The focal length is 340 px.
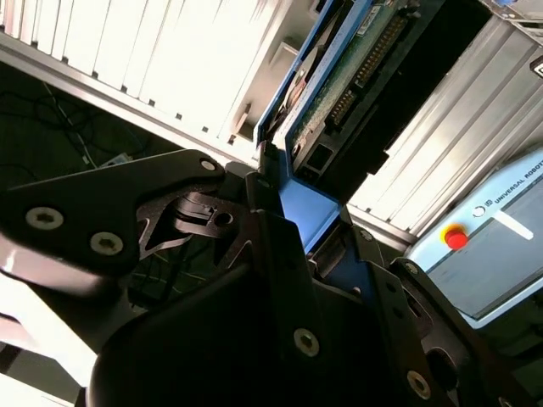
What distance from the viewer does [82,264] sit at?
6.3cm

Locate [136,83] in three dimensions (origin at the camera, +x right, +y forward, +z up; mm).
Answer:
(-180, 447, 159)

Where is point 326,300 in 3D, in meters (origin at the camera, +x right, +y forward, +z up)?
(0.015, 0.087, -0.026)

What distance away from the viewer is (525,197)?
0.475 metres

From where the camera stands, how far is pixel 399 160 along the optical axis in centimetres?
49.1

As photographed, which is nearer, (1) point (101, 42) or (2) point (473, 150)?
(1) point (101, 42)

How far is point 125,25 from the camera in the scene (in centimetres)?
41.3

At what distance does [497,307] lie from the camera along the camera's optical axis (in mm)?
579

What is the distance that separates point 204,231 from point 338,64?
8.9cm

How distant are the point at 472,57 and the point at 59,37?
1.716 feet

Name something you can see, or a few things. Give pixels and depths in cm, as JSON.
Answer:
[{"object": "disk", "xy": [344, 80], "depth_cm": 12.4}]

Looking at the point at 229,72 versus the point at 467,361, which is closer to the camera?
the point at 467,361

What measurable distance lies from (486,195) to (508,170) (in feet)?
0.140

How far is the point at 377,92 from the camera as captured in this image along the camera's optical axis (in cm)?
11.2

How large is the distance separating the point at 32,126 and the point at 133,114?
1184 millimetres

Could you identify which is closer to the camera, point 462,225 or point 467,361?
point 467,361

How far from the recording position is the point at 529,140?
1.535ft

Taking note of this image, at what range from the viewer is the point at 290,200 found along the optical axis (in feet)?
0.417
